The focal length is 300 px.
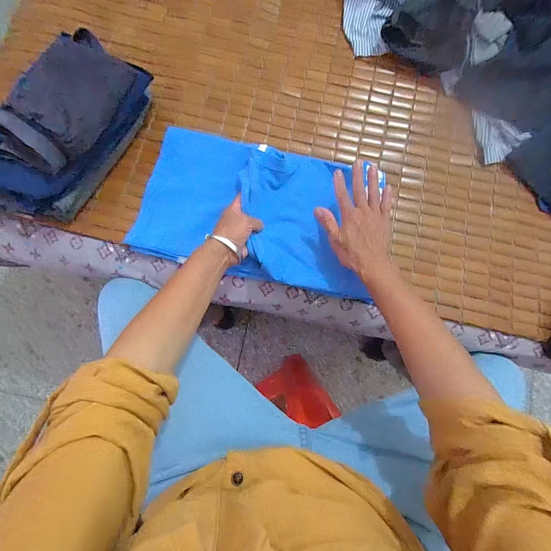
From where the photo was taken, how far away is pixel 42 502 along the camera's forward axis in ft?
0.600

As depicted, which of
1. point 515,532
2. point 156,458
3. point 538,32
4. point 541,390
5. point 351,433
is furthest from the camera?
point 541,390

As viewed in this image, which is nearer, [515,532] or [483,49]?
[515,532]

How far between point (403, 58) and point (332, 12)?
16.9cm

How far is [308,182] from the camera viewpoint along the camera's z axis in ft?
1.629

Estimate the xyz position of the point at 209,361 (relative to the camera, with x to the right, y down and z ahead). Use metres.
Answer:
(-0.096, 0.127, 0.439)

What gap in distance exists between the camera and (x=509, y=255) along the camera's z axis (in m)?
0.501

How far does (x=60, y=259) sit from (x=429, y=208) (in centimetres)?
62.4

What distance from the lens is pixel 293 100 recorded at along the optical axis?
55.7cm

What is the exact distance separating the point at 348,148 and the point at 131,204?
39.3cm

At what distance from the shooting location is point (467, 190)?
53.2 cm

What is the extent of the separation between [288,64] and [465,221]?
433 millimetres

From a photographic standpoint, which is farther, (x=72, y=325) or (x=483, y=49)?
(x=72, y=325)

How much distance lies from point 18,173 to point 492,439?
637 millimetres

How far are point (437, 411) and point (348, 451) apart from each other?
0.137 meters

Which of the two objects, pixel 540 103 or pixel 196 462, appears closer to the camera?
pixel 196 462

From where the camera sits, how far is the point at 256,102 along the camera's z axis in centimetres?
55.3

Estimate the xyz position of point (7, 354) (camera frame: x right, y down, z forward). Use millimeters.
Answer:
(-819, 240, 916)

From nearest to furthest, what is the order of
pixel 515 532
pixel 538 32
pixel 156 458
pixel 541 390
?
pixel 515 532 → pixel 156 458 → pixel 538 32 → pixel 541 390

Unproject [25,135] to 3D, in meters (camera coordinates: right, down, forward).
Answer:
(-0.335, -0.187, 0.402)

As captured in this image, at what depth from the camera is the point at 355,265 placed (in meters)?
0.401

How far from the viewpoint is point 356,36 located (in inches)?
22.63

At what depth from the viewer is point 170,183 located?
49.4cm
